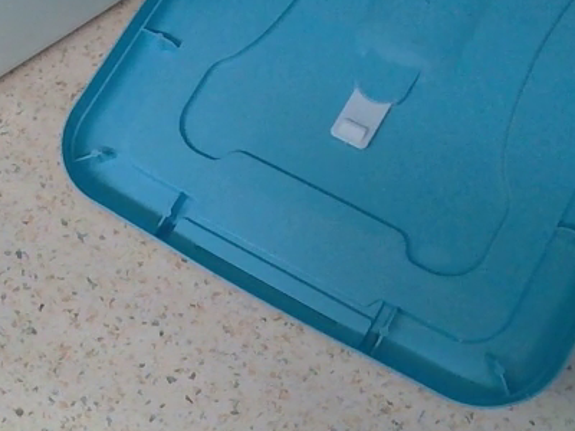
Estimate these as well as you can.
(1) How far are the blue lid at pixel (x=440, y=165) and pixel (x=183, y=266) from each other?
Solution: About 13cm
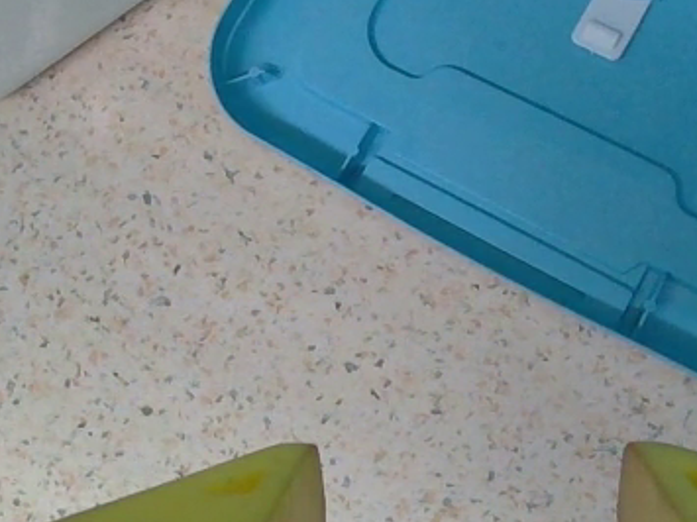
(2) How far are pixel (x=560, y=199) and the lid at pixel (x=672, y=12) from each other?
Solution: About 8cm
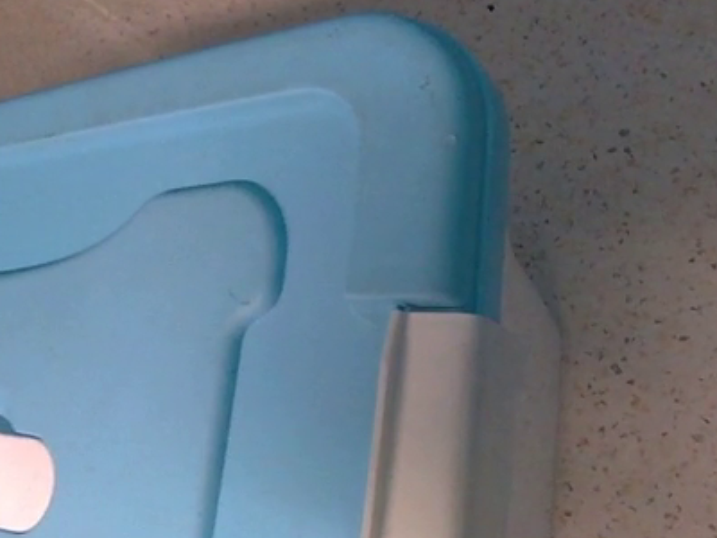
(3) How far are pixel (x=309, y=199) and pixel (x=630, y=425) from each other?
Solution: About 18cm
